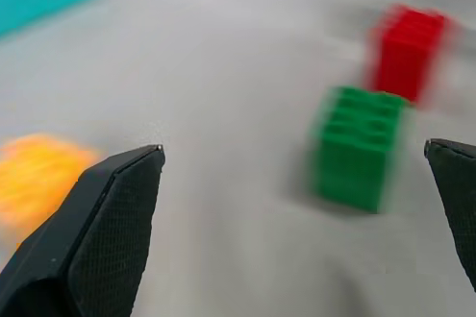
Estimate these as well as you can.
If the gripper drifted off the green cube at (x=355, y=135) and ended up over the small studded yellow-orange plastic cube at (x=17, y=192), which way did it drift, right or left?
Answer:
Left
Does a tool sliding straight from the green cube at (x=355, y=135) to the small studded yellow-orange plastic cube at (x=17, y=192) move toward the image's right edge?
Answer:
No
